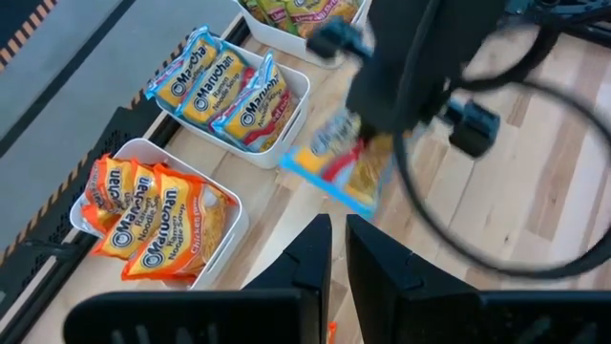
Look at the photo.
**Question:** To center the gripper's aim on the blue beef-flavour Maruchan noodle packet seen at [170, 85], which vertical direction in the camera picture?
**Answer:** up

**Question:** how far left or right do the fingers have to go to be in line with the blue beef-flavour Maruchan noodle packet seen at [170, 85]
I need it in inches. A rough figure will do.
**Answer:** left: 8 inches

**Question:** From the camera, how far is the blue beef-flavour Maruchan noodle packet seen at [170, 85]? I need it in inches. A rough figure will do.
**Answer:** 17 inches

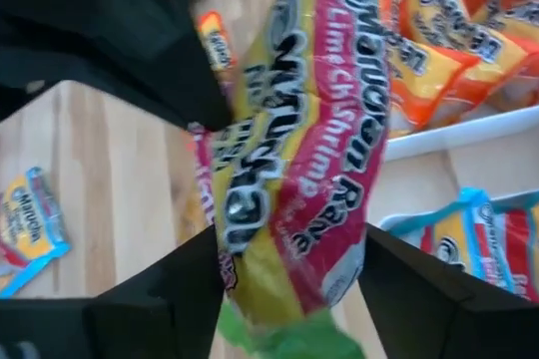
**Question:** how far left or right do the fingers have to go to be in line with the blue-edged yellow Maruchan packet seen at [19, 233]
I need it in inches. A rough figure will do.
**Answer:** left: 13 inches

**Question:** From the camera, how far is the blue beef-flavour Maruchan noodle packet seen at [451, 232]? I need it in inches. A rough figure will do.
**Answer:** 8 inches

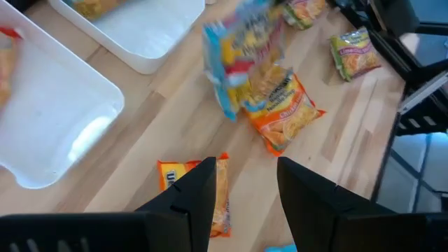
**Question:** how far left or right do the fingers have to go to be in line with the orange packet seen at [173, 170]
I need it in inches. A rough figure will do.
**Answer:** left: 3 inches

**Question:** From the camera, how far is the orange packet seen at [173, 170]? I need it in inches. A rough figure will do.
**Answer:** 13 inches

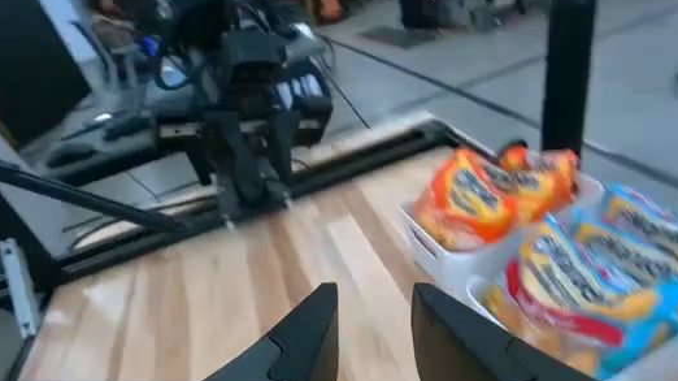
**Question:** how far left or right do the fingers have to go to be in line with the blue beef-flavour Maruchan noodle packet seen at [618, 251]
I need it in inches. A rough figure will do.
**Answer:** right: 9 inches

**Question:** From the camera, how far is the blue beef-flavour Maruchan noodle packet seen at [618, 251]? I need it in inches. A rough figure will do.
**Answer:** 15 inches

